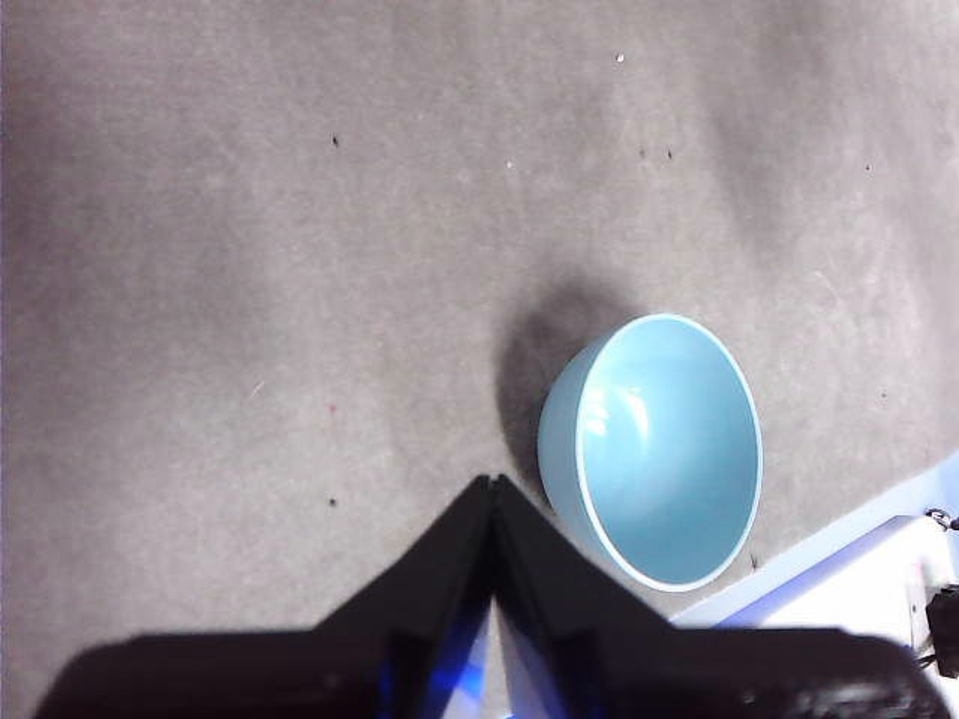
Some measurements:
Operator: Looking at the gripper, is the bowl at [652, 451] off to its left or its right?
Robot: right
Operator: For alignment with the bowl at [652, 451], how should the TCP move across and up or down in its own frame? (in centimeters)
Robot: 8.3 to the right, 9.7 down
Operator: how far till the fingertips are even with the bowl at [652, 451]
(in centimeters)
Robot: 20.9
